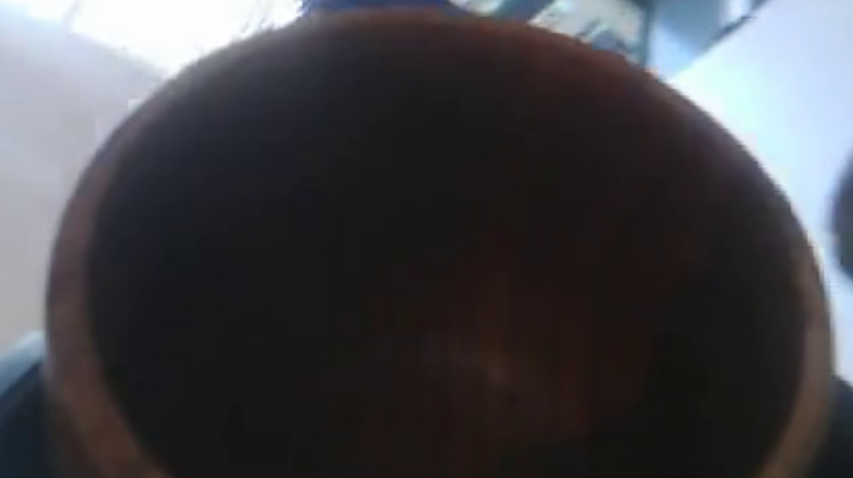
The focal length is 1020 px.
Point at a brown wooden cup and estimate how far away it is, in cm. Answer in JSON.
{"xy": [442, 332], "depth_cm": 13.7}
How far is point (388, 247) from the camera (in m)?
0.133
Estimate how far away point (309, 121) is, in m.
0.120
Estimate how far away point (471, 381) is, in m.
0.137
